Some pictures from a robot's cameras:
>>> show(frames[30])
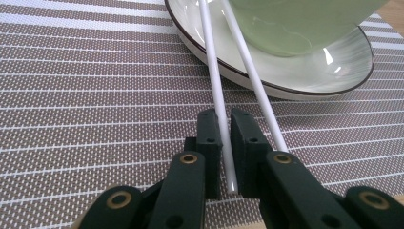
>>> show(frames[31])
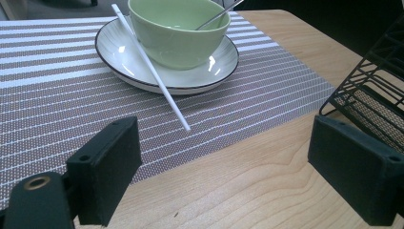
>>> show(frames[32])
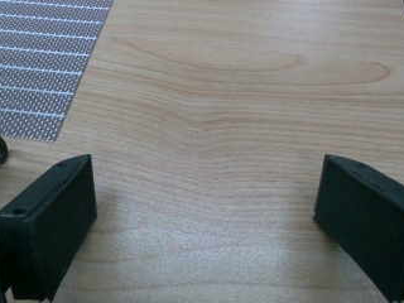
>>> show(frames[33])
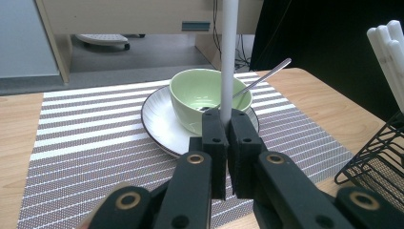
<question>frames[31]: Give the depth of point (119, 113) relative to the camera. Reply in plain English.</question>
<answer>I'd say 21.5cm.</answer>
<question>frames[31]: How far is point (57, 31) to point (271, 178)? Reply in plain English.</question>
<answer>Roughly 34.2cm in a straight line.</answer>
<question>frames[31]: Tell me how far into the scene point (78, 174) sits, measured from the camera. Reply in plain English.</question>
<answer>Approximately 6.1cm.</answer>
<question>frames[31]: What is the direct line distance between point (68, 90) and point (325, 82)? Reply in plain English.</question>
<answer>Around 36.2cm.</answer>
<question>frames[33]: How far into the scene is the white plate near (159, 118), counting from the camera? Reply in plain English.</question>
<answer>Maybe 32.7cm.</answer>
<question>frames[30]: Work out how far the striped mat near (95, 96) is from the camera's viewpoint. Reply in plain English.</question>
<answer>The striped mat near (95, 96) sits about 13.0cm away.</answer>
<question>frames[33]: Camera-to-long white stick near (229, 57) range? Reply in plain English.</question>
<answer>Depth: 8.9cm.</answer>
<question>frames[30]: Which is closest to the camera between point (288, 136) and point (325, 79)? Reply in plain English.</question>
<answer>Point (288, 136).</answer>
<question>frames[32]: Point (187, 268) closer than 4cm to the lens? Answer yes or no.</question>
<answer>No.</answer>
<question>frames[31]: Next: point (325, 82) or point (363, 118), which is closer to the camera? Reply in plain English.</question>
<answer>Should be point (363, 118).</answer>
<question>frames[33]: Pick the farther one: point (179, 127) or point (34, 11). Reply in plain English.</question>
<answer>Point (34, 11) is the more distant one.</answer>
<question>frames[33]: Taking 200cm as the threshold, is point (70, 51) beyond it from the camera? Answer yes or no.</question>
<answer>No.</answer>
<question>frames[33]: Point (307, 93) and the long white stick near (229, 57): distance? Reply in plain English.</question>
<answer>About 46.2cm.</answer>
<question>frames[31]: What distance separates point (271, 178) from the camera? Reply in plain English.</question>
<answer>Maybe 19.4cm.</answer>
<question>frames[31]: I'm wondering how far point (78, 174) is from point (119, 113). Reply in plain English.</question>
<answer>16.3cm or so.</answer>
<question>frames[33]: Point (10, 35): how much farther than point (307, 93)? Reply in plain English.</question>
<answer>59.9cm, approximately.</answer>
